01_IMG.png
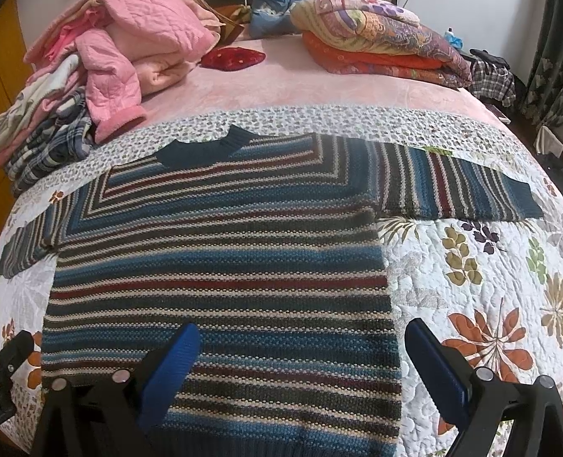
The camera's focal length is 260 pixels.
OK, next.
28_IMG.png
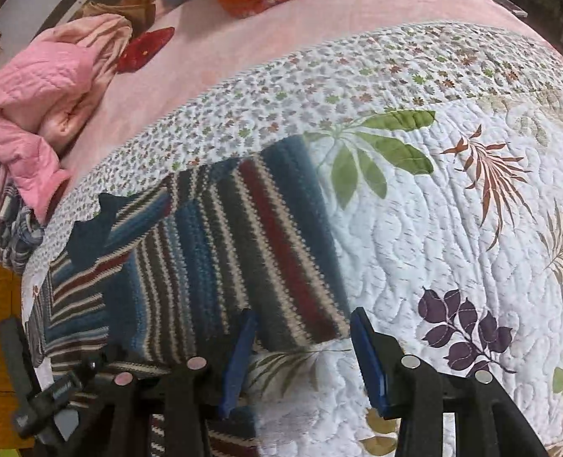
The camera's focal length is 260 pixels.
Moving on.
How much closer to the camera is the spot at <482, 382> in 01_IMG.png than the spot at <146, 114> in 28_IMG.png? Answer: 34.1 cm
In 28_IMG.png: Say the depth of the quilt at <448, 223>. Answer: 16.7 cm
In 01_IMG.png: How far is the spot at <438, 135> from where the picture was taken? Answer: 45.4 cm
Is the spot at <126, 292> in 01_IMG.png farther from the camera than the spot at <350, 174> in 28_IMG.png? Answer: Yes
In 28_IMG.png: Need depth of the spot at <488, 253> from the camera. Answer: 14.8 cm
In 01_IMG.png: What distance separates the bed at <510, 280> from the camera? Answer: 24.8 cm
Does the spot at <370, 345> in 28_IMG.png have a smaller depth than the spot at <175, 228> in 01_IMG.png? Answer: Yes
